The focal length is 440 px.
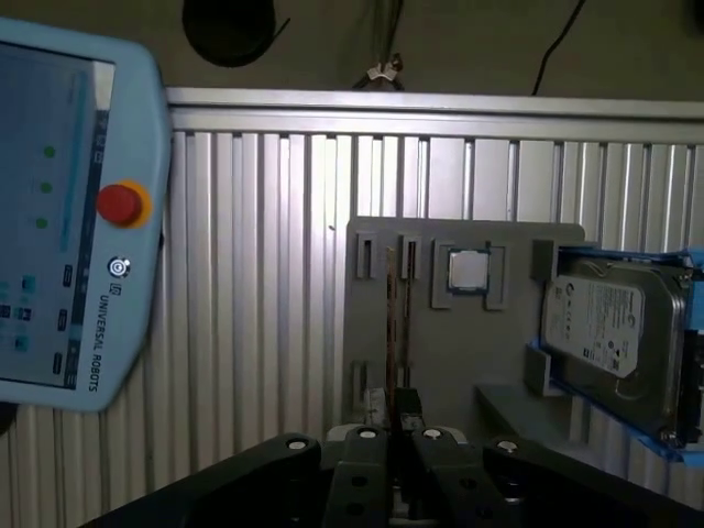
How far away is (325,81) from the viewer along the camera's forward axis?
3.696 ft

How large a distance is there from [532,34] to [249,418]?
1.20 metres

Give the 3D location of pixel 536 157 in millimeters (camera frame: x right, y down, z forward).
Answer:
(158, -95, 373)

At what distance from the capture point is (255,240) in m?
0.37

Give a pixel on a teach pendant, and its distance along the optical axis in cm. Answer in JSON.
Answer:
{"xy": [66, 220], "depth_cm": 33.7}

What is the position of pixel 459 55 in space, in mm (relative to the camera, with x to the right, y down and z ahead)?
(278, -556, 1126)

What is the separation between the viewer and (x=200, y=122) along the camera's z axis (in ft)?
1.19

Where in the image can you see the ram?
(391, 330)

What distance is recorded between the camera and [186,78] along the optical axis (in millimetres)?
1127

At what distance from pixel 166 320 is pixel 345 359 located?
15.9 centimetres

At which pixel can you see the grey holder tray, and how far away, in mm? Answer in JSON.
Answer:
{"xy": [440, 363], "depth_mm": 379}

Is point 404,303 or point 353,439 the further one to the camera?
point 404,303

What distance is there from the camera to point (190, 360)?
381mm

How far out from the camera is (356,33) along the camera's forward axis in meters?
1.12

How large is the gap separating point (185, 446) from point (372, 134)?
1.046ft

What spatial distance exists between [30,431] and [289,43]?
3.425ft

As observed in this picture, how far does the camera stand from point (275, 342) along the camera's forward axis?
0.38 m

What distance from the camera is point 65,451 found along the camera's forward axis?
0.38 metres

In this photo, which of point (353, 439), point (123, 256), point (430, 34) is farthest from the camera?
point (430, 34)

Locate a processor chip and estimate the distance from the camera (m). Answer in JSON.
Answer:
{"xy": [468, 268], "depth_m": 0.361}

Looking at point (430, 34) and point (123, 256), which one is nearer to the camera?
point (123, 256)
